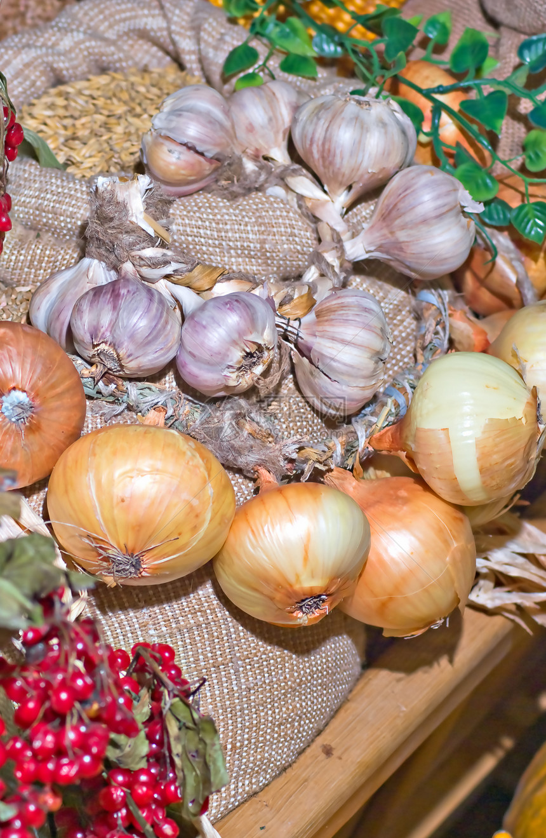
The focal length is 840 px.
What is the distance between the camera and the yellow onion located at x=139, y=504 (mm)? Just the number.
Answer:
371
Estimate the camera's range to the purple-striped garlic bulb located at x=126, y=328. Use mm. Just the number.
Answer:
405
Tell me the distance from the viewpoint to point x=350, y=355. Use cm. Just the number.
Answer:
43.3
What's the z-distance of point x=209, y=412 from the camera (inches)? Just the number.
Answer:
17.4
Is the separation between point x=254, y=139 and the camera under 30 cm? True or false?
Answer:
false
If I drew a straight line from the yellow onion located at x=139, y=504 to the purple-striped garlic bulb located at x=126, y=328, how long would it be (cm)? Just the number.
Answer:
8.9
